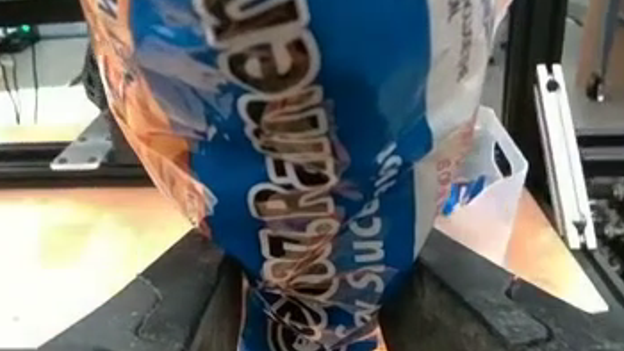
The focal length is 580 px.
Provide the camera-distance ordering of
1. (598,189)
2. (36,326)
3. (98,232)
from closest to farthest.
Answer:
(36,326), (98,232), (598,189)

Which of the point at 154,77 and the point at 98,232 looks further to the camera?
the point at 98,232

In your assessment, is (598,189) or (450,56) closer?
(450,56)

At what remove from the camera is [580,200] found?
1.503 feet

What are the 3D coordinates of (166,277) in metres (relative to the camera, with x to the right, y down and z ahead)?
(-0.019, 0.013, 0.075)

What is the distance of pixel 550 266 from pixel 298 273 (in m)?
0.385

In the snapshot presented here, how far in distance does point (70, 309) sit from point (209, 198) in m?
0.358

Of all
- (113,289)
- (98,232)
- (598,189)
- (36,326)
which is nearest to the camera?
(36,326)

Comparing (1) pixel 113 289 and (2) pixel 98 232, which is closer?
(1) pixel 113 289

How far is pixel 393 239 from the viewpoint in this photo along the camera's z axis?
3.22 inches

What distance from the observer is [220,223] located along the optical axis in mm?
78

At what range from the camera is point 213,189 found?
0.244 ft

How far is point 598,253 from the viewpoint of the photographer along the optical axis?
44.0cm

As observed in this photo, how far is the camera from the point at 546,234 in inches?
18.16

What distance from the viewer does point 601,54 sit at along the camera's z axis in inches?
115.20

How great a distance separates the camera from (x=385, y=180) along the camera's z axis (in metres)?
0.074

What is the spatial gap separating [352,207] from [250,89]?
0.073 feet

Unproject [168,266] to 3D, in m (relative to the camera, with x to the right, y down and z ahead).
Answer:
(-0.020, 0.012, 0.078)

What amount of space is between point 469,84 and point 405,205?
1.8cm

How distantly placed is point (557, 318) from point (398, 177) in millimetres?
24

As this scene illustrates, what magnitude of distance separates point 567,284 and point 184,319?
1.290ft

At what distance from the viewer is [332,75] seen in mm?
61

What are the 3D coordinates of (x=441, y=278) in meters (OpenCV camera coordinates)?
(0.017, 0.013, 0.079)
